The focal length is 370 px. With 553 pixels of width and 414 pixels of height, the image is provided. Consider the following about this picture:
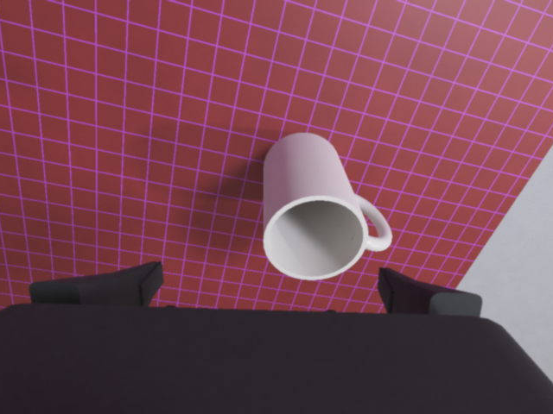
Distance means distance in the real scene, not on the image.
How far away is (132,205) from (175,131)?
0.279ft

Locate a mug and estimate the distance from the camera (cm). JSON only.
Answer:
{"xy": [314, 224], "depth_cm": 30.1}

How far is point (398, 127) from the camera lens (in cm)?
30.4

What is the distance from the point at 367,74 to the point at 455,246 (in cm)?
20.8

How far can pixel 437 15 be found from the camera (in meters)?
0.260

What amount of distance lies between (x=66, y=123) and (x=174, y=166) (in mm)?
87

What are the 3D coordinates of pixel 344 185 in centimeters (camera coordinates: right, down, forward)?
(4.5, -1.4, 24.0)

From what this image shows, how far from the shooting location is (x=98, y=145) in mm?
306

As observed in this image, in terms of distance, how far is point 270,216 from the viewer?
22.9 cm

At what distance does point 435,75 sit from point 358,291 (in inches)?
9.28

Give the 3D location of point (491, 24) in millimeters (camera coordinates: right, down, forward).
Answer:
(159, -135, 264)

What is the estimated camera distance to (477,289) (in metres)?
1.381

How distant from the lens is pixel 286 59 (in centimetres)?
27.4

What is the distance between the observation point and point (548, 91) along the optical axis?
0.291m

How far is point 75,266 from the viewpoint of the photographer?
37.3 cm
